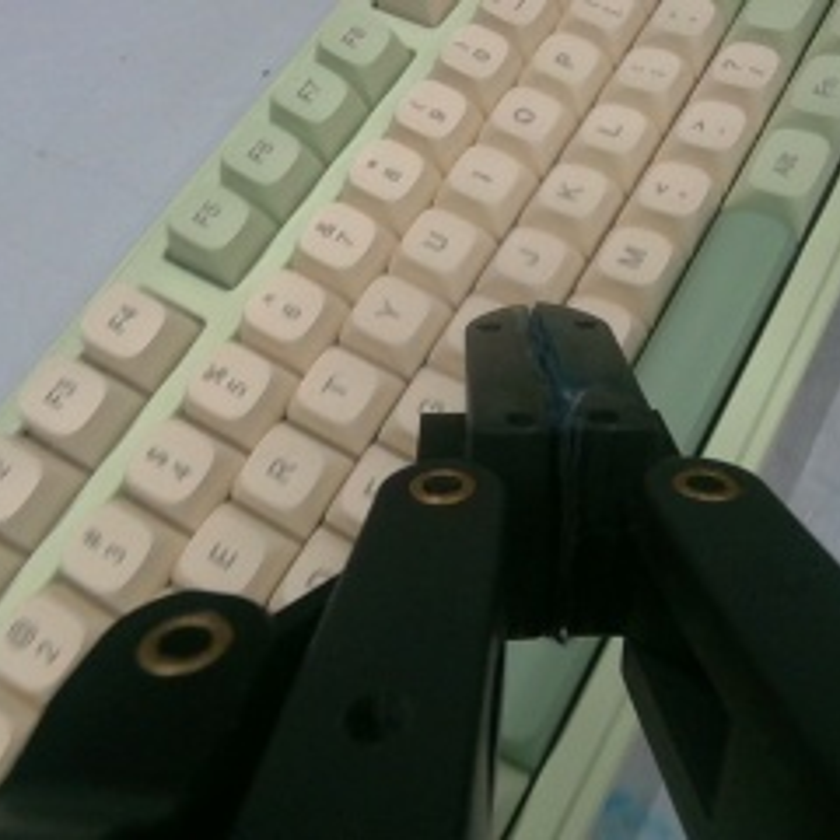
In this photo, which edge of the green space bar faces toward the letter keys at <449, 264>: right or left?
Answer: Left.
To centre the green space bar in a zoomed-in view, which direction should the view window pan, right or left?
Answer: Right.
